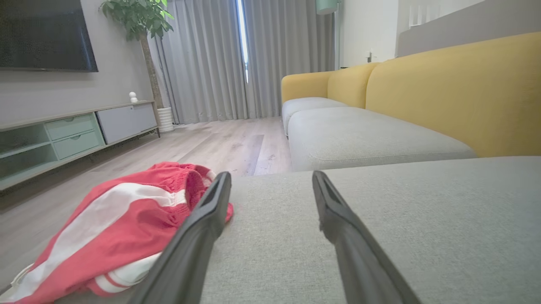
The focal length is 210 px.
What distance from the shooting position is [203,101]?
12.057 feet

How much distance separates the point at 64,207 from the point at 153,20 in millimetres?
2523

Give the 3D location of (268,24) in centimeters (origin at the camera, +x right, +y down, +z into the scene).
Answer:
(-4.6, -218.7, 325.1)

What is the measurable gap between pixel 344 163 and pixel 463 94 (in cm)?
54.2

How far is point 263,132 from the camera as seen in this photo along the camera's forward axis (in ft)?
8.403

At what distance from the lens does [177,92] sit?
3.614 m

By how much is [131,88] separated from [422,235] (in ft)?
11.302

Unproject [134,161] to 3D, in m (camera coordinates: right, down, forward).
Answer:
(-1.285, -0.002, 1.916)

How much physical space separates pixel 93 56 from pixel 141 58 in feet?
3.317

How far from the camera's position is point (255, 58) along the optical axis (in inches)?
134.99

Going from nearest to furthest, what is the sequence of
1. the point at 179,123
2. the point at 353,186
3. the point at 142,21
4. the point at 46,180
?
the point at 353,186 < the point at 46,180 < the point at 142,21 < the point at 179,123

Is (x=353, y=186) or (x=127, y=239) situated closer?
(x=127, y=239)

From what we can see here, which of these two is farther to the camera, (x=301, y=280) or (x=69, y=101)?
(x=69, y=101)

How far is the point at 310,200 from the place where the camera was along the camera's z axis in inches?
13.64

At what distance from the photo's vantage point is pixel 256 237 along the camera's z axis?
0.907 ft

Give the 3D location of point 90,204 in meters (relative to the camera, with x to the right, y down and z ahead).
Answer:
(-0.213, 0.051, 0.236)

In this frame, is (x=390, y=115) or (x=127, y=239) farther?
(x=390, y=115)

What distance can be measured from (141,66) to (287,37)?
2.276m

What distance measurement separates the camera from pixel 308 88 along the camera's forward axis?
2.738m

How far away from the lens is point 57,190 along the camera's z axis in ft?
4.614

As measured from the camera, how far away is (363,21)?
7.185ft

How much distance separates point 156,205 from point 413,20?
2107mm

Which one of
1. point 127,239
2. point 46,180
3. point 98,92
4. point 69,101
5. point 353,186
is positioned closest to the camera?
point 127,239
